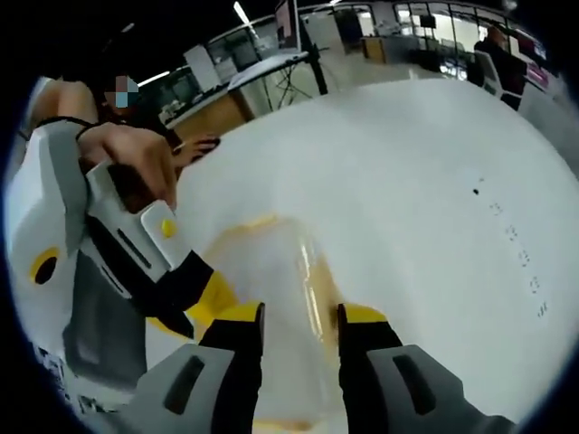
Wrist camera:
(1) Pick the farther one: the point at (376, 118) or the point at (443, 307). Return JSON.
Solution: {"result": "point at (376, 118)"}
(2) Depth to the point at (362, 81), please. (Unit: centimetres) Return JSON.
Solution: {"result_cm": 243.6}
(3) Guess how far the point at (255, 293) is from the lens. (Unit: centimetres) Return JSON.
Solution: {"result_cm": 21.3}
(4) If I'm looking through this camera, how far away is the point at (295, 302) (centimetres)? Return JSON.
Solution: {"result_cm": 19.4}
